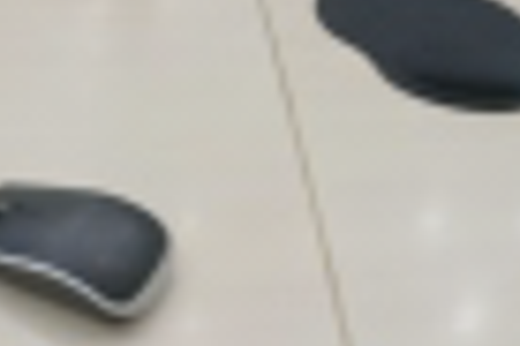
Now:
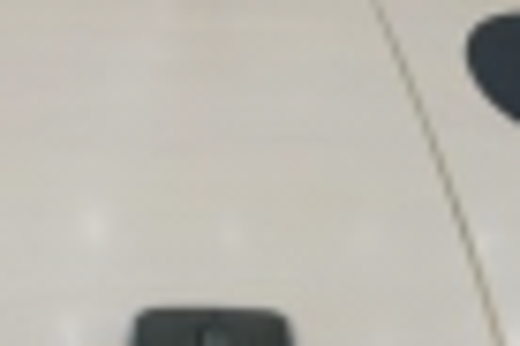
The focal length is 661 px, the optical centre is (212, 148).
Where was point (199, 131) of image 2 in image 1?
[118, 55]
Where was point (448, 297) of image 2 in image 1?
[270, 135]
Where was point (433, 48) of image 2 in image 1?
[291, 2]
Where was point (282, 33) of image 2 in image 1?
out of view
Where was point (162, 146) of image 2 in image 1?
[93, 63]
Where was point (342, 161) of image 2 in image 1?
[211, 67]
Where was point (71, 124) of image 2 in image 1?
[34, 54]
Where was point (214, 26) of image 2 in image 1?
out of view
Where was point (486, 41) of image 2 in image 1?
out of view
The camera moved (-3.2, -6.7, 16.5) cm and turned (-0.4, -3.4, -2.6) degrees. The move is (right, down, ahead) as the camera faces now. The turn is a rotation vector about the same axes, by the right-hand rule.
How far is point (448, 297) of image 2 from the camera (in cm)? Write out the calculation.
Same point in image 1: (270, 135)
Lens distortion: too large to triangulate
Estimated depth ~ 24.3 cm
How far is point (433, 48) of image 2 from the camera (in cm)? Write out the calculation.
Same point in image 1: (291, 2)
Lens distortion: too large to triangulate
Estimated depth ~ 40.7 cm
